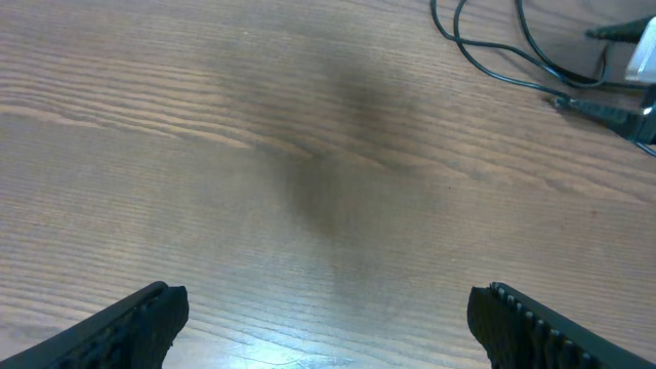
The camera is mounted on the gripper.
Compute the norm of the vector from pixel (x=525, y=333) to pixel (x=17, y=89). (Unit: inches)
19.2

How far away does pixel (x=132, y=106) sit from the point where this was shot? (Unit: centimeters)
35.0

